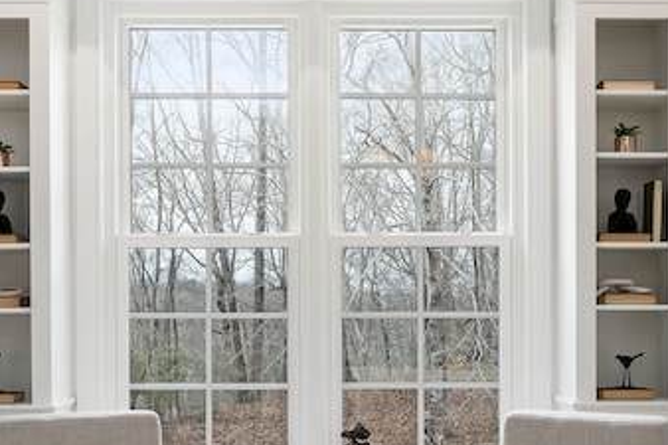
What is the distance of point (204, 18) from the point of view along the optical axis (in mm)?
4211

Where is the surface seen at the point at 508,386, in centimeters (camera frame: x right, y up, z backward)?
(78, -73, -413)

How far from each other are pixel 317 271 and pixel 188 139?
0.82 meters

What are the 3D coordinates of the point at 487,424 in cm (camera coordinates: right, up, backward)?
(68, -90, -414)

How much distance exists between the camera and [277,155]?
13.7 ft

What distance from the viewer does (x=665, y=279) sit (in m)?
4.07

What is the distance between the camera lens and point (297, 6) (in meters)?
4.21

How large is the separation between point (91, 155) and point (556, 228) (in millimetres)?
2043

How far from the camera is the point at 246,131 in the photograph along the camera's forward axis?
4195mm

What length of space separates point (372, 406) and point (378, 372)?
0.50 feet

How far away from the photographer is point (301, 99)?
4168 mm

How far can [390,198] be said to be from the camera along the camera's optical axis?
4.20 meters

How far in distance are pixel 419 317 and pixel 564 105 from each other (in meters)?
1.09

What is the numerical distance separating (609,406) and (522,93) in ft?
4.61

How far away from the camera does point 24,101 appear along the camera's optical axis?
4007mm

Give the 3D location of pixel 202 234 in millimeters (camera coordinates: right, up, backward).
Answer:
(-581, -54, -4138)

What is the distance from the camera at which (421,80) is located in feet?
14.0

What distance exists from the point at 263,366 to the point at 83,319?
0.81 m
